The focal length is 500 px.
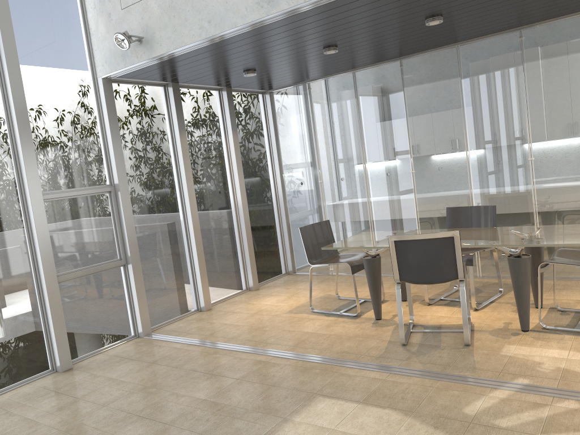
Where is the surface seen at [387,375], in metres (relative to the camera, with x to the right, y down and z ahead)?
(0.69, 1.13, 3.58)

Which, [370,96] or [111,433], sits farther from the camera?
[370,96]

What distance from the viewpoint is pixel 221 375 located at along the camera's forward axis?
3.99m

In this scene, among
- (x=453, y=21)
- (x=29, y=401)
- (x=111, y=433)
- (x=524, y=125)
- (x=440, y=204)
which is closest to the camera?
(x=111, y=433)

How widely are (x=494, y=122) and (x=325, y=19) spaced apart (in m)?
2.54

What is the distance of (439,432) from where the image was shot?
2.78 m

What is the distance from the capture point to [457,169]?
19.2 feet

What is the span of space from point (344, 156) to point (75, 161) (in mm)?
3358

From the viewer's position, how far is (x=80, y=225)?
16.0 ft

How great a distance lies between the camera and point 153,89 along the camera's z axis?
5.67m

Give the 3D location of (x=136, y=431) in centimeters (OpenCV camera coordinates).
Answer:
(-99, 138, 324)

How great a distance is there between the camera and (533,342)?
3.84m

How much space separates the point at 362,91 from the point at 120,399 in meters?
4.55

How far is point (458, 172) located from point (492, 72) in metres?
1.15

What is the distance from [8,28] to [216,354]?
3341 mm

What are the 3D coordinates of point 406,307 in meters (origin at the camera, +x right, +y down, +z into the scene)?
(1.20, 0.92, 5.14)

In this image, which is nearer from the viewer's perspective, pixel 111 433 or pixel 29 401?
pixel 111 433

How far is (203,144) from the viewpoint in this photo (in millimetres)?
6252

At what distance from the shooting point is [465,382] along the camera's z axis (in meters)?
3.32

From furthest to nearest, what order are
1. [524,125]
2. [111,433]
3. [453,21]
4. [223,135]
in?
[223,135] → [524,125] → [453,21] → [111,433]

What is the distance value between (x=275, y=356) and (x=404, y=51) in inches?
144

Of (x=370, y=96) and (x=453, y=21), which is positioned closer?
(x=453, y=21)

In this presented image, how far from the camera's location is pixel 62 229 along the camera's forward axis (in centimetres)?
472
